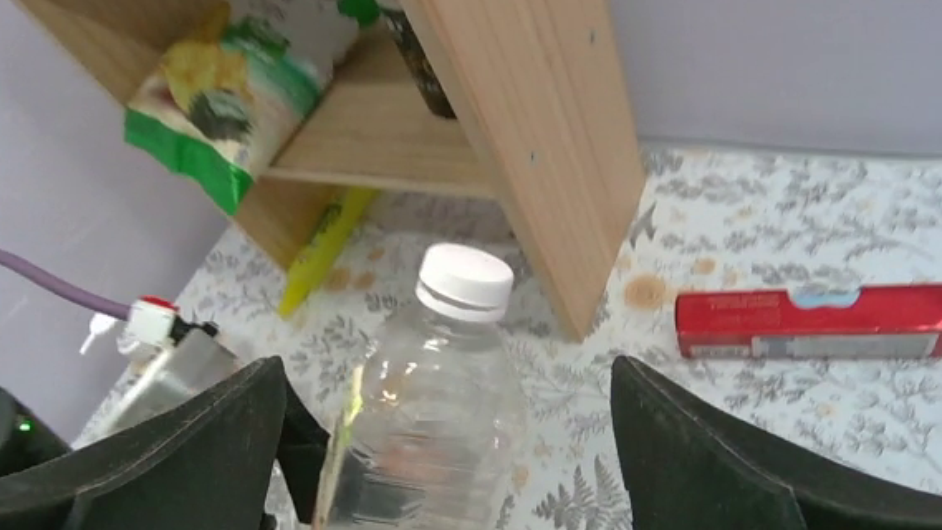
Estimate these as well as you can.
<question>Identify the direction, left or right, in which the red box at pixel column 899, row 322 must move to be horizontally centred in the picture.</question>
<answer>left</answer>
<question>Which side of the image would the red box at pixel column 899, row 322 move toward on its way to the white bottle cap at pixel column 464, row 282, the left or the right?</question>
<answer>left</answer>
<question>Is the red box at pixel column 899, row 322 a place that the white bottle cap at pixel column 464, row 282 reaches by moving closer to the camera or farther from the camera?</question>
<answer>farther</answer>
